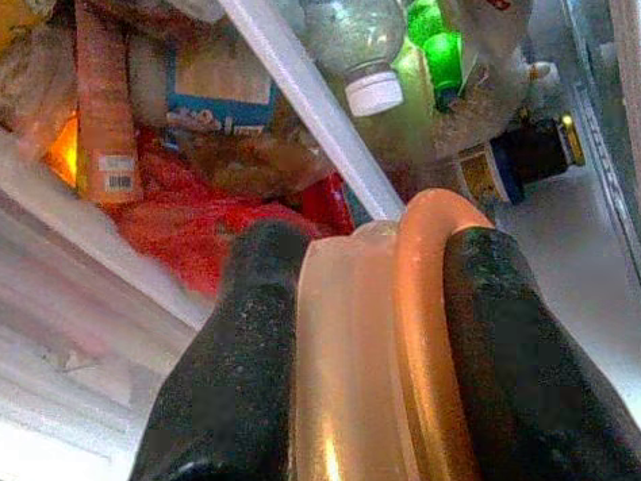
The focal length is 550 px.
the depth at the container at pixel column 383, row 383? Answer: Estimated at 73 mm.
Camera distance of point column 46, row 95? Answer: 374 mm from the camera.
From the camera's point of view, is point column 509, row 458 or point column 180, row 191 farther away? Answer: Point column 180, row 191 is further.
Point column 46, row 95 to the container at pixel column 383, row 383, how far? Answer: The distance is about 378 mm.
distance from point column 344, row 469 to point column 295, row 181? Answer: About 416 mm.
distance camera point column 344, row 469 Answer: Looks like 68 mm.
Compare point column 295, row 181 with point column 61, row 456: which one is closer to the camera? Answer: Point column 295, row 181.
